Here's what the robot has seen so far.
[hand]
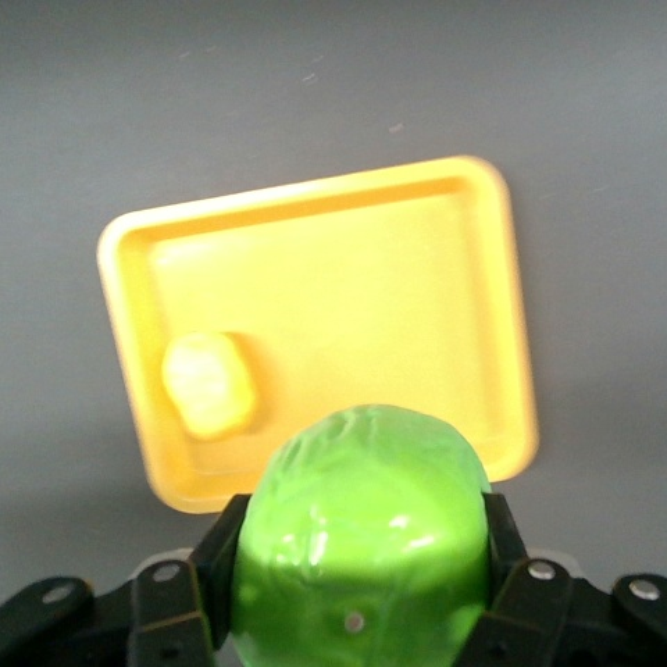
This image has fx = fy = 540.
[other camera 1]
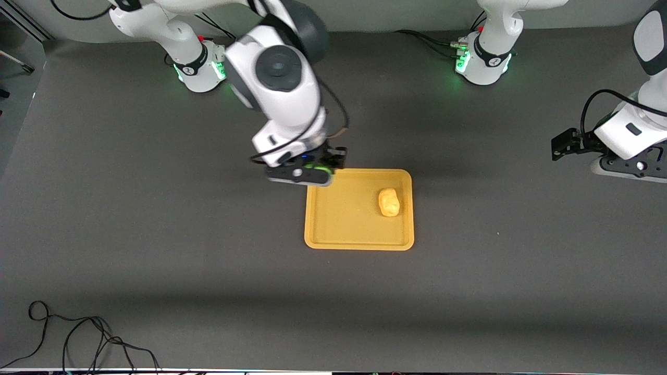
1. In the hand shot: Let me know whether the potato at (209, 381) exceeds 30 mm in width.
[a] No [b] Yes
[b] Yes
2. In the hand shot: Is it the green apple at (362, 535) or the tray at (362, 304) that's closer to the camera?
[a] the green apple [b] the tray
[a] the green apple
